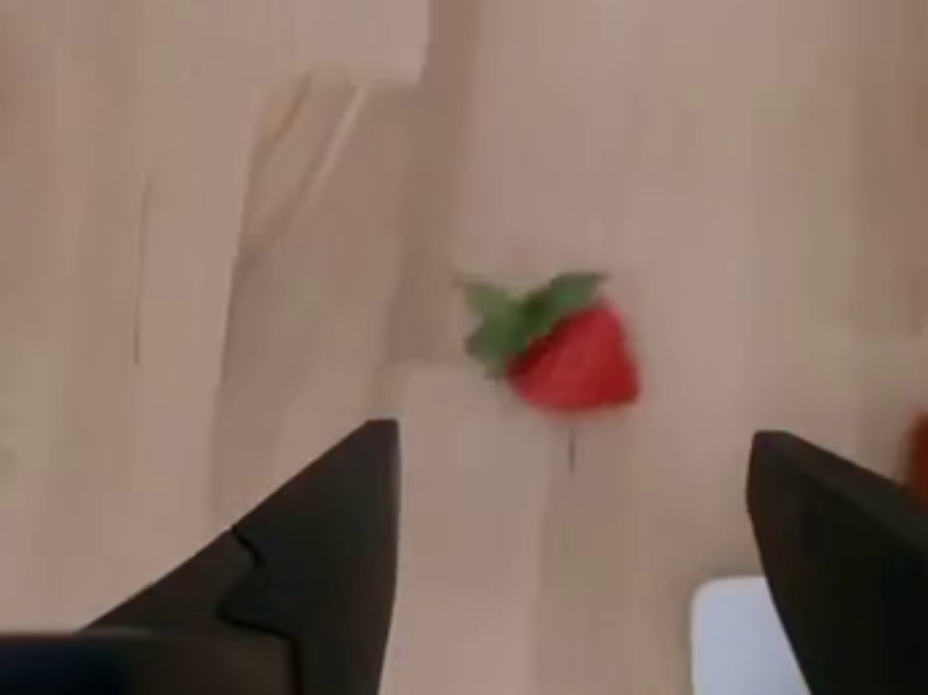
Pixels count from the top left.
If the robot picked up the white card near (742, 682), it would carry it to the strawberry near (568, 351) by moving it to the left in the frame.
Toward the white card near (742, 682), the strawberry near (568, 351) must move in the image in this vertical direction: down.
